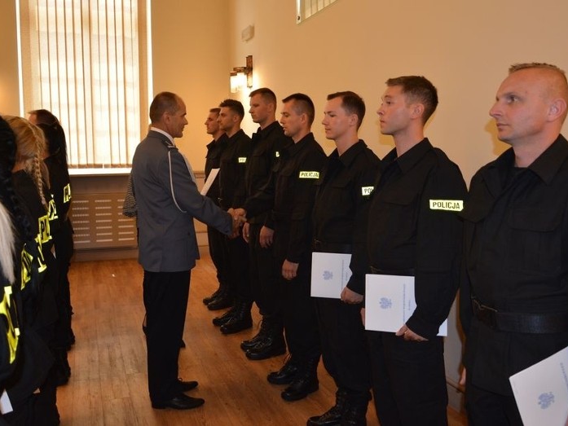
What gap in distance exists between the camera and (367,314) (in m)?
2.29

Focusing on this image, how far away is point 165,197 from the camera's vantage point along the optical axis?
305 cm

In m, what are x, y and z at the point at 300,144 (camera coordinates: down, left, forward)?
(-0.46, -0.11, 3.55)

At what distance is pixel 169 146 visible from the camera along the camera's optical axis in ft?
10.0

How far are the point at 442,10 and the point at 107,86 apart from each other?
5.17 m

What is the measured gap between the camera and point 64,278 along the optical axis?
3.93 metres

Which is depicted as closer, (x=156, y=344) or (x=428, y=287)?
(x=428, y=287)

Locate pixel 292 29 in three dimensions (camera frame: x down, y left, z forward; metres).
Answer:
(-1.79, -0.09, 5.21)

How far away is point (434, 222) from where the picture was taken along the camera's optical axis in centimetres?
220

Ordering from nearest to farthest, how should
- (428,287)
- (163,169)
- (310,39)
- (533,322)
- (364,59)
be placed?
(533,322) → (428,287) → (163,169) → (364,59) → (310,39)

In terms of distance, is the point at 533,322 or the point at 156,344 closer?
the point at 533,322

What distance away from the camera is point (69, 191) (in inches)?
152

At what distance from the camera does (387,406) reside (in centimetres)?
243

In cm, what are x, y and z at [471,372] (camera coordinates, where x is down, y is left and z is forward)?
(54, -63, 180)

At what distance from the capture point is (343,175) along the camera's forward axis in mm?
2881

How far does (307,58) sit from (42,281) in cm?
342

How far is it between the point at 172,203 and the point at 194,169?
436 centimetres

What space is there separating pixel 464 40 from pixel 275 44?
315 centimetres

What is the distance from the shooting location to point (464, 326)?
1.93m

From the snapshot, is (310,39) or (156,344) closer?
(156,344)

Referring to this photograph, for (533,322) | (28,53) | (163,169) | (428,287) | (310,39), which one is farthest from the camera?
(28,53)

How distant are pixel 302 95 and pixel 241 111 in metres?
1.33

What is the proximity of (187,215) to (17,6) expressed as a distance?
16.6 feet
